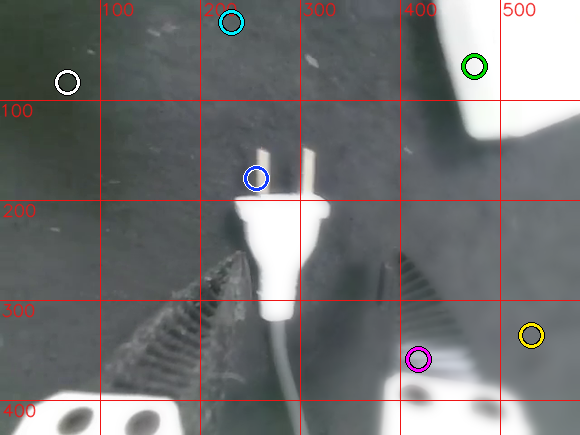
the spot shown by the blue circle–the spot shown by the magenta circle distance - 6.5 centimetres.
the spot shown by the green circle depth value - 11.1 centimetres.
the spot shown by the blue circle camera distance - 12.3 centimetres.
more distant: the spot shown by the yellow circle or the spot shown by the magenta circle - The spot shown by the yellow circle.
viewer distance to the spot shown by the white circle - 11.1 centimetres.
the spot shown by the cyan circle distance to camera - 11.4 centimetres.
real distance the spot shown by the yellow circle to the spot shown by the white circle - 17.0 centimetres.
